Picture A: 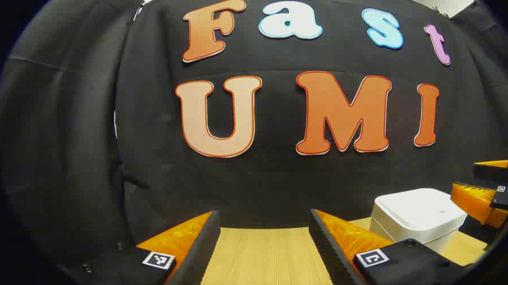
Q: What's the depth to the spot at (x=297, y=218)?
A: Somewhere near 22.8 inches.
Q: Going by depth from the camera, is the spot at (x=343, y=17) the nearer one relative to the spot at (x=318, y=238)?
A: no
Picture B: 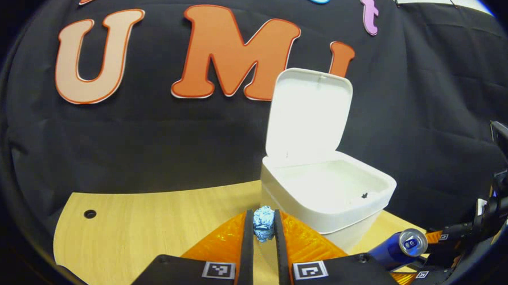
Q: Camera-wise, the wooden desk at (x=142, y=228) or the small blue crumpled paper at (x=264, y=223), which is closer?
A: The small blue crumpled paper, by the look of it.
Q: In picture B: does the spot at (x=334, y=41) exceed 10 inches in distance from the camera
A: yes
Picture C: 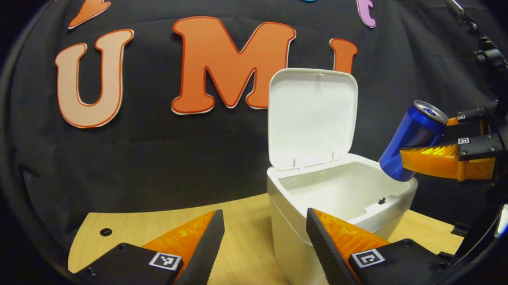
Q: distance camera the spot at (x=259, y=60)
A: Maybe 19.0 inches.
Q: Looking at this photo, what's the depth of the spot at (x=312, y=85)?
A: Depth: 11.6 inches.
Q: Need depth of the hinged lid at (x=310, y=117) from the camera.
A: Close to 12.5 inches.
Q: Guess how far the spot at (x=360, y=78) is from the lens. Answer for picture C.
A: Close to 24.8 inches.
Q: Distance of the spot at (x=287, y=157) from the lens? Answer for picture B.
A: I'd estimate 14.9 inches.
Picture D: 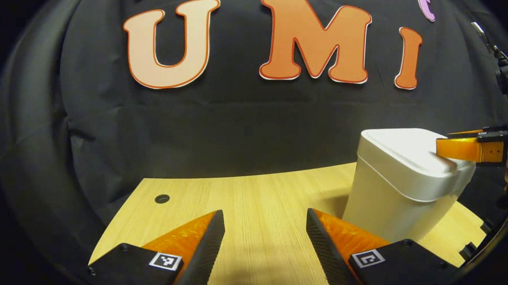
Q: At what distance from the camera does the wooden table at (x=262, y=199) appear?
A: It's roughly 21.6 inches from the lens.
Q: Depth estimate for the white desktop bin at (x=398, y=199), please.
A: 7.3 inches, roughly.
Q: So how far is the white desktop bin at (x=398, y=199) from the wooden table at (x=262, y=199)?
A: It comes to 16.5 inches.
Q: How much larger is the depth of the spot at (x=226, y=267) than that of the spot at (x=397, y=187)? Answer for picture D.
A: by 4.9 inches
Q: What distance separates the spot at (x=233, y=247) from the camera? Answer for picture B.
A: 3.5 inches.
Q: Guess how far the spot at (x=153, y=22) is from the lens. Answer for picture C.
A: I'd say 13.3 inches.
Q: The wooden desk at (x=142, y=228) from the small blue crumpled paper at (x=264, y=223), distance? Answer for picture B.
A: They're about 19.6 inches apart.
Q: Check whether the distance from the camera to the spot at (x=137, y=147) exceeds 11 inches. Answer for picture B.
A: yes
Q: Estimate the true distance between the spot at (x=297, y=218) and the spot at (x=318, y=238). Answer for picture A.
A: It comes to 21.1 inches.
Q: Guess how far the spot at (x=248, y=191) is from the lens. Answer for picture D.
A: Looks like 23.2 inches.
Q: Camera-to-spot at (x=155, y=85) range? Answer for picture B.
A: The camera is 16.6 inches from the spot at (x=155, y=85).
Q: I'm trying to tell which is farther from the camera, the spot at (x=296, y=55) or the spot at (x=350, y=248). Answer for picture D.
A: The spot at (x=296, y=55) lies farther out.
